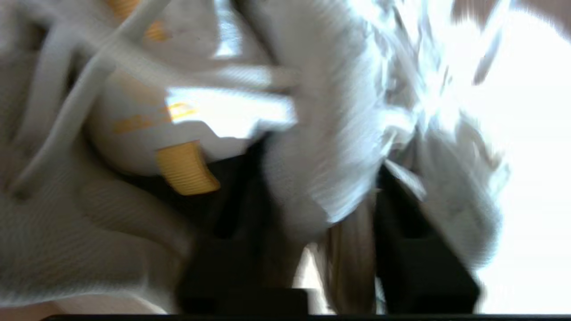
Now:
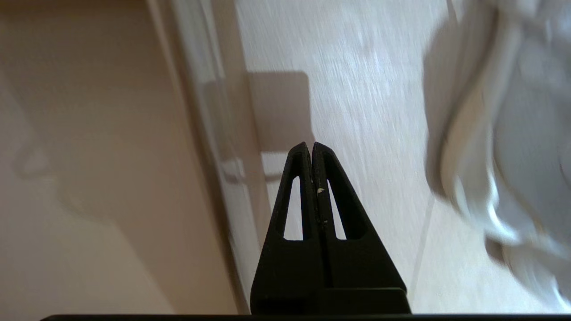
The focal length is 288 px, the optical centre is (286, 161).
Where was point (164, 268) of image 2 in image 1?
out of view
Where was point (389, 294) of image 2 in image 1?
on the gripper
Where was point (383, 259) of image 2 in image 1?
on the gripper
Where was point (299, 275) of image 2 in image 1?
on the gripper
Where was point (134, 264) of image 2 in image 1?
out of view
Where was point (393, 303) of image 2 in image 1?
on the gripper
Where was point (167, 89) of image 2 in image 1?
out of view
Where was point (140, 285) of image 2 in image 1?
out of view
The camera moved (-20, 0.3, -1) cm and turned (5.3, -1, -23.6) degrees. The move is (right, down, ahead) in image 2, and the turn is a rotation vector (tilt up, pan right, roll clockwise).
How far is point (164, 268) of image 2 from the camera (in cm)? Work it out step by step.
In image 1: out of view, so can't triangulate
Depth: about 21.0 cm
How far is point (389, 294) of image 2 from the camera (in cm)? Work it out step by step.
In image 1: it moves with the camera, so can't triangulate
Depth: about 6.7 cm
